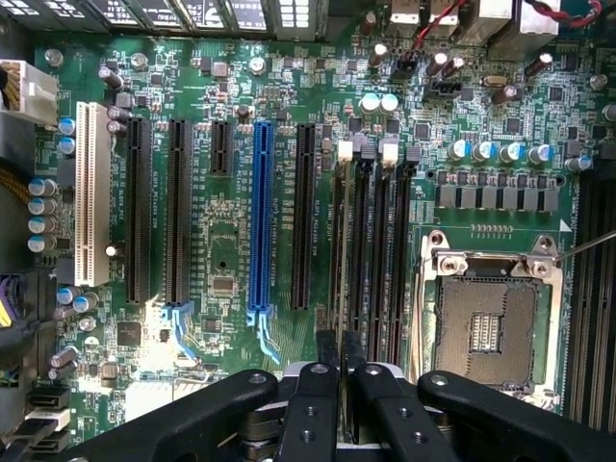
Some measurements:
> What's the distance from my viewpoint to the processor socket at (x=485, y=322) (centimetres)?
About 19.1 cm.
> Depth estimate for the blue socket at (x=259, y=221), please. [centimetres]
Around 18.2 cm.
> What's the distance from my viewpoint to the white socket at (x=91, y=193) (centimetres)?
Somewhere near 17.3 cm.
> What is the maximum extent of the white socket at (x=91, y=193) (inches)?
It's 3.3 in long.
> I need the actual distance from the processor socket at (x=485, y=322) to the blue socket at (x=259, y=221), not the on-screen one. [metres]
It's about 0.125 m.
